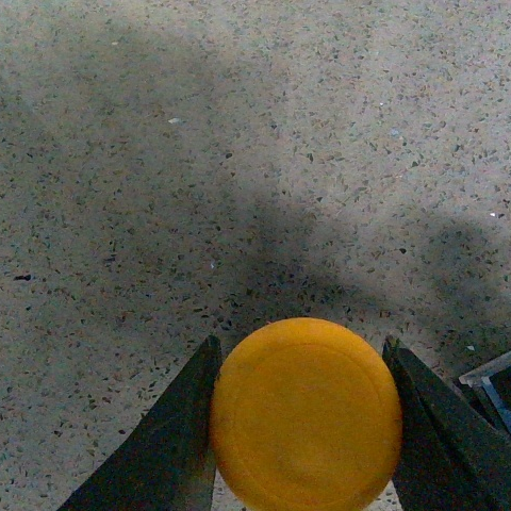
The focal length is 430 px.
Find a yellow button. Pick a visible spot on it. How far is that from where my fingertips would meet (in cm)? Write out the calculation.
Where the fingertips would meet: pixel (296, 351), depth ≈ 10.2 cm
Yellow button: pixel (306, 419), depth ≈ 8.0 cm
Ahead = object depth − fingertip depth = 8.0 − 10.2 = -2.2 cm
Right of the fingertips ≈ 0.0 cm
Down from the fingertips ≈ 0.8 cm
Total distance = √(ahead² + right² + down²) = √((-2.2)² + 0.0² + 0.8²) = 2.3 cm
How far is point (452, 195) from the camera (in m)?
0.178
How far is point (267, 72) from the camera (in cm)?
20.3
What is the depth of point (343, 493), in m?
0.076
